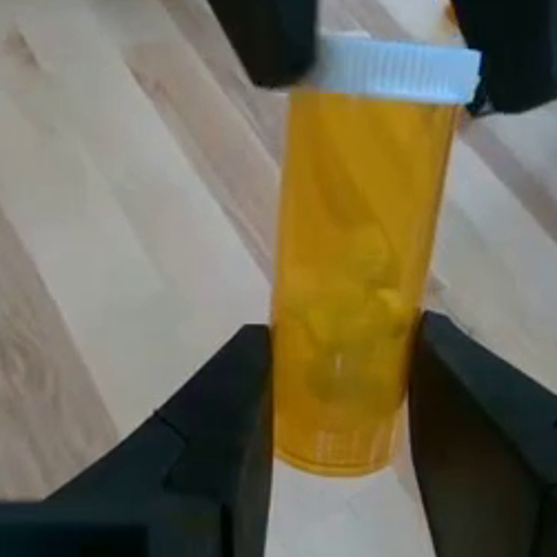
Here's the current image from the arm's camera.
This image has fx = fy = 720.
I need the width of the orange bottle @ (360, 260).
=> Around 2 cm.
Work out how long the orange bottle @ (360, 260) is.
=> Around 6 cm.
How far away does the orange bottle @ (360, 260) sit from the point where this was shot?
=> Around 10 cm.
